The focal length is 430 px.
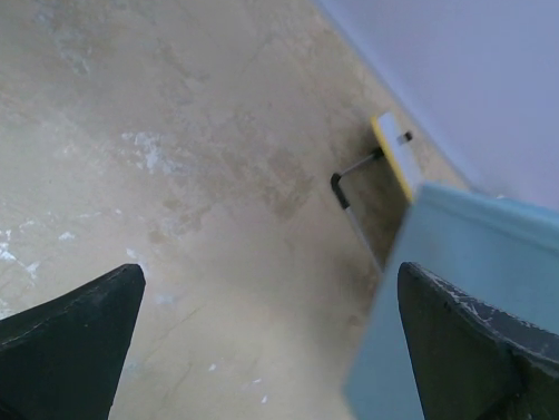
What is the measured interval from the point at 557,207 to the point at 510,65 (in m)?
0.284

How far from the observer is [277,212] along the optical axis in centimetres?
52.4

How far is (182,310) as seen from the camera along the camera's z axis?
0.442 m

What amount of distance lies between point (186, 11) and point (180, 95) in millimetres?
110

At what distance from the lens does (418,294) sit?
12.5 centimetres

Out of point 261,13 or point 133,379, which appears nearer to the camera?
point 133,379

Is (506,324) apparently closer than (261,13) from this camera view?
Yes

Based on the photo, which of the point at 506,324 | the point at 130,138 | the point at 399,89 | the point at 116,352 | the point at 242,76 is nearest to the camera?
the point at 506,324

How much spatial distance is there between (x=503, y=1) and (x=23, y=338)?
0.630 metres

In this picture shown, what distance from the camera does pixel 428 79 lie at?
0.661 m

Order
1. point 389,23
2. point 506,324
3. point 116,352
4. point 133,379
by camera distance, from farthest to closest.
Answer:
point 389,23
point 133,379
point 116,352
point 506,324

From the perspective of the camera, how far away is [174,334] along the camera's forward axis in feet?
1.421

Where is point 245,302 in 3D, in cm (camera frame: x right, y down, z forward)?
(-3.7, 10.1, 47.9)

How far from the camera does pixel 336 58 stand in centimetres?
63.0

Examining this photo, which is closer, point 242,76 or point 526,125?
point 242,76

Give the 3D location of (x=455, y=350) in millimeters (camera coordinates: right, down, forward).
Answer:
(41, 32, 98)

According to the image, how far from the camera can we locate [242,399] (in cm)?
45.6

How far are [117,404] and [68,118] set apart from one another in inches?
10.67

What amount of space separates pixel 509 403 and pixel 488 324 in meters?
0.018

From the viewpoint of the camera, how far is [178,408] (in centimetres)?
42.2

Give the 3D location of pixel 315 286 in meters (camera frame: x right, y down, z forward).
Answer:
(0.044, 0.094, 0.532)

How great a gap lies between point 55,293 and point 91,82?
209 mm

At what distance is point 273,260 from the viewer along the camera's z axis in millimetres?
508
